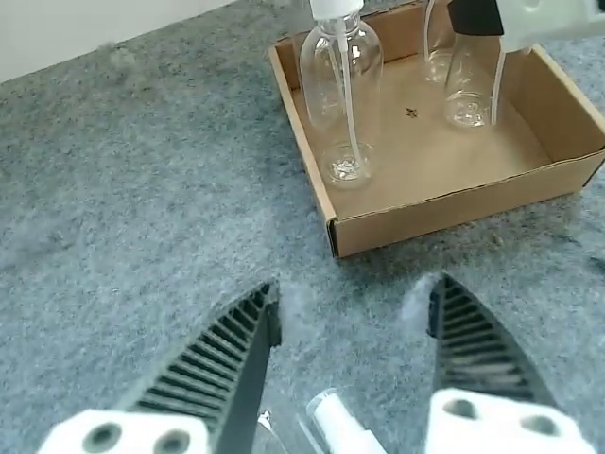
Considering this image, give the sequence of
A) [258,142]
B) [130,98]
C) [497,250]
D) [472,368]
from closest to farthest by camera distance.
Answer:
[472,368], [497,250], [258,142], [130,98]

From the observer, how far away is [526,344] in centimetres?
20.8

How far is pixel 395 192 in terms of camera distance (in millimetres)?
263

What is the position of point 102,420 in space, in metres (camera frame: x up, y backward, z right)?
(-0.034, -0.076, -0.035)

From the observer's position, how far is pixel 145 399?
0.275ft

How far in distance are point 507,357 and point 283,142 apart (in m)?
0.232

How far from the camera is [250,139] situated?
0.304 metres

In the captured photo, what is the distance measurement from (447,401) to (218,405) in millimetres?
44

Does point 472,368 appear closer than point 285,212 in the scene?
Yes

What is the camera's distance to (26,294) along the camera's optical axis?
0.860ft

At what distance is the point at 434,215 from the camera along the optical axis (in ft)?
0.739

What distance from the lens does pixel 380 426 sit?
198mm

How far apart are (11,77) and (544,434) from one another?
18.29 inches

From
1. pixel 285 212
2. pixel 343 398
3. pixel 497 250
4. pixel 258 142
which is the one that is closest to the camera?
pixel 343 398

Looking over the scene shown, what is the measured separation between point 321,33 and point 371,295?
0.134 m

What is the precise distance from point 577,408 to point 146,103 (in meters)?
0.339

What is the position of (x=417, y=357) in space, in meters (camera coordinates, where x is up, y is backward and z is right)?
(-0.065, -0.212, 0.057)

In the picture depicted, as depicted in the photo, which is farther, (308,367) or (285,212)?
(285,212)

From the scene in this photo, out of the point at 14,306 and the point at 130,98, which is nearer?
the point at 14,306

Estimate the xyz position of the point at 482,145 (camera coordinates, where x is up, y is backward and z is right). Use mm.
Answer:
(51, -273, 115)

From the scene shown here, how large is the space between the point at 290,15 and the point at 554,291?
0.987ft

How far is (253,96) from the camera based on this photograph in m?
0.328

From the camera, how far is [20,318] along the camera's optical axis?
0.834 ft
